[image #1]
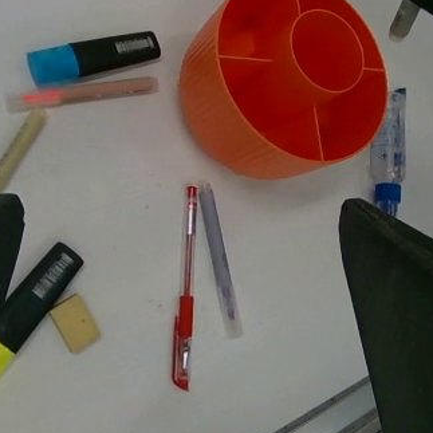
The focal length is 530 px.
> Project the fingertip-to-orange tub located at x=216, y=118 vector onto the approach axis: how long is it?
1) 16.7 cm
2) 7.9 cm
1
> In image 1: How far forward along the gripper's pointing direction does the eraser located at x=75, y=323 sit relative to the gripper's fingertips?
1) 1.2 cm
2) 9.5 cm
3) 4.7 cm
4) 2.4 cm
3
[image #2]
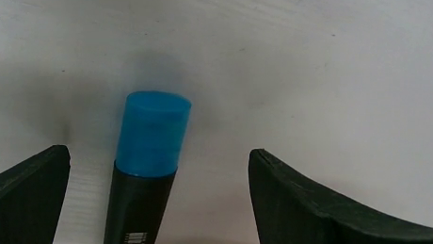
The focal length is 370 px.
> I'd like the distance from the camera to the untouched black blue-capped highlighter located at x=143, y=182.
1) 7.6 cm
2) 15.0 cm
2
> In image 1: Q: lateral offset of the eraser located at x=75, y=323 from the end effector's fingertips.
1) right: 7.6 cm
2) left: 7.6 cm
2
